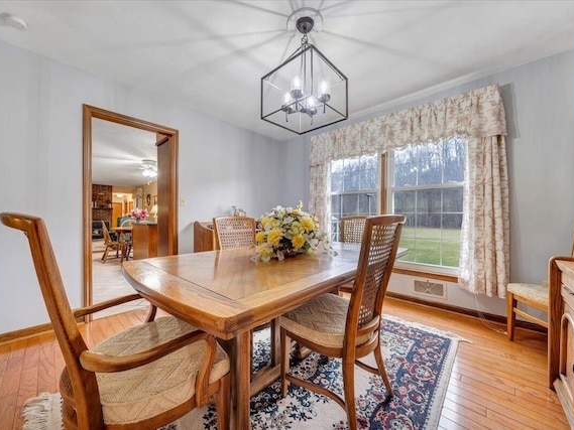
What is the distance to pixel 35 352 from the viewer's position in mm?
1789

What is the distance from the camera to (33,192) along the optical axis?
2.02 m

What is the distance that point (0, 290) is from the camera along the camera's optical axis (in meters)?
1.88

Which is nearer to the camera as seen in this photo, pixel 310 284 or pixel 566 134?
pixel 310 284

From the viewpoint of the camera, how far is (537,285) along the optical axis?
2.17m

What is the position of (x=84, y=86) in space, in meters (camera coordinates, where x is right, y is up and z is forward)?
(-1.99, 1.26, 2.28)

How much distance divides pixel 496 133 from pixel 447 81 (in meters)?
0.75

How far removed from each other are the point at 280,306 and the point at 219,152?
3113 millimetres

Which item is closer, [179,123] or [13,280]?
[13,280]

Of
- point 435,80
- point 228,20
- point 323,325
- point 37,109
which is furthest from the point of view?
point 435,80

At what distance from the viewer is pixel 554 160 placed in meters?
2.18

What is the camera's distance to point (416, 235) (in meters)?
3.03

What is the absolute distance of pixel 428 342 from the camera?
2.03 metres

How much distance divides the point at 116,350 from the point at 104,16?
2.17m

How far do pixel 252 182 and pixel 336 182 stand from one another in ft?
4.49

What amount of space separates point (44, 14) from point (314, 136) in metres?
3.08

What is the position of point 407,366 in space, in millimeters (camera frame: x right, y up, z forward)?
(837, -1062, 1724)

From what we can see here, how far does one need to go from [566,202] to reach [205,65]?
134 inches

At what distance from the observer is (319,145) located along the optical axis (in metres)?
3.76

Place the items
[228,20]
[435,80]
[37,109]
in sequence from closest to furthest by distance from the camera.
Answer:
1. [228,20]
2. [37,109]
3. [435,80]

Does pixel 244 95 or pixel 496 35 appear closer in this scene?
pixel 496 35

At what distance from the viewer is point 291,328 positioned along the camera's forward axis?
1.25m

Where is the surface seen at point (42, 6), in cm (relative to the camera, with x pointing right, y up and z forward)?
(-164, 140, 156)
